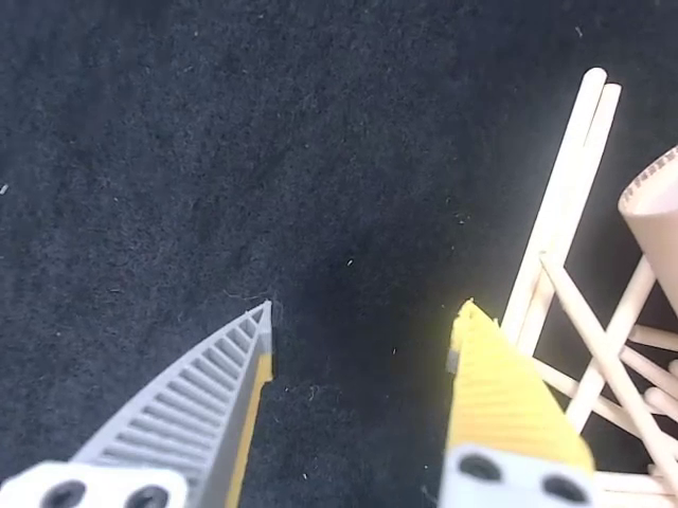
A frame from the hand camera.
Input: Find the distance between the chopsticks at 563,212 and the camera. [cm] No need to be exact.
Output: About 14 centimetres.
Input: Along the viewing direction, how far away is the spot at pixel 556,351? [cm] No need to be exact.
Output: The spot at pixel 556,351 sits about 15 centimetres away.
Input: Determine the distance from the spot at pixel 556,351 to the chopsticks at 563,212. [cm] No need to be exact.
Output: The distance is about 4 centimetres.
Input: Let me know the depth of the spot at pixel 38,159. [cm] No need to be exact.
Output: The spot at pixel 38,159 sits about 14 centimetres away.
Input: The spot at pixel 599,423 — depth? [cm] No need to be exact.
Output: Roughly 15 centimetres from the viewpoint.
